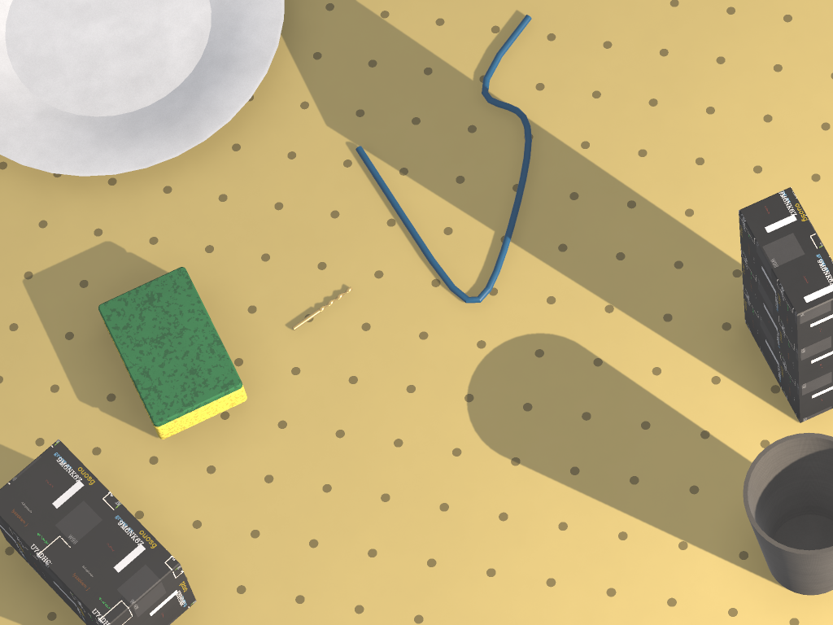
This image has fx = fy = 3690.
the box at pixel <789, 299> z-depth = 2.4 m
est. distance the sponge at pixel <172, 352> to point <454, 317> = 0.2 m
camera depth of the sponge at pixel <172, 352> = 2.6 m
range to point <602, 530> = 2.5 m
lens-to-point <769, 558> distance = 2.5 m
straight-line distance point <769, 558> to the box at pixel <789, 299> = 0.2 m
